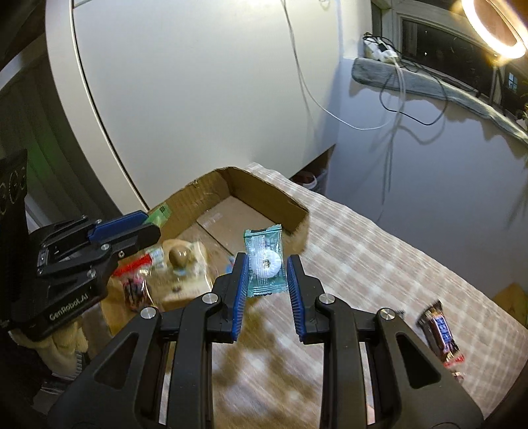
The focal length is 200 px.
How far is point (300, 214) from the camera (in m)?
0.235
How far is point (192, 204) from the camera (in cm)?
29.7
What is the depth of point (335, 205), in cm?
30.4
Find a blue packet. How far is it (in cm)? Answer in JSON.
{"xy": [263, 243], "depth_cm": 12.3}
